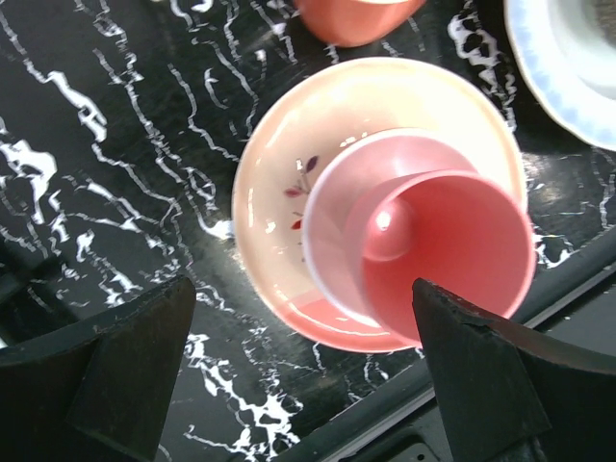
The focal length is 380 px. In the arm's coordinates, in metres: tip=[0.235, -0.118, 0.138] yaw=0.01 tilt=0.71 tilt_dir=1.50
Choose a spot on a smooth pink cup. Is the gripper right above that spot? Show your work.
Smooth pink cup: pixel (444, 226)
Spot straight below the gripper: (293, 234)
Error right in the image ≈ 0.091 m
Error up in the image ≈ 0.012 m
Image right, in the arm's axes = (cos(yaw), sin(yaw)) = (cos(0.01), sin(0.01)) = (1.000, 0.010)
Image up, in the arm's axes = (-sin(yaw), cos(yaw)) = (-0.010, 1.000)
Move = error right · image right + error up · image up = 0.091 · (1.000, 0.010) + 0.012 · (-0.010, 1.000) = (0.091, 0.013) m
Target = tip + move = (0.235, -0.118) + (0.091, 0.013) = (0.326, -0.105) m
Length of the move = √(0.091² + 0.013²) = 0.092 m
Lined up (within 0.02 m)? 0.092 ≥ 0.02, so no
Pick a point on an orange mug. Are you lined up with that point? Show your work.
Orange mug: pixel (343, 23)
Spot straight below the gripper: (293, 234)
Error right in the image ≈ 0.023 m
Error up in the image ≈ 0.123 m
Image right, in the arm's axes = (cos(yaw), sin(yaw)) = (cos(0.01), sin(0.01)) = (1.000, 0.010)
Image up, in the arm's axes = (-sin(yaw), cos(yaw)) = (-0.010, 1.000)
Move = error right · image right + error up · image up = 0.023 · (1.000, 0.010) + 0.123 · (-0.010, 1.000) = (0.022, 0.123) m
Target = tip + move = (0.235, -0.118) + (0.022, 0.123) = (0.257, 0.005) m
Length of the move = √(0.022² + 0.123²) = 0.125 m
Lined up (within 0.02 m)? 0.125 ≥ 0.02, so no
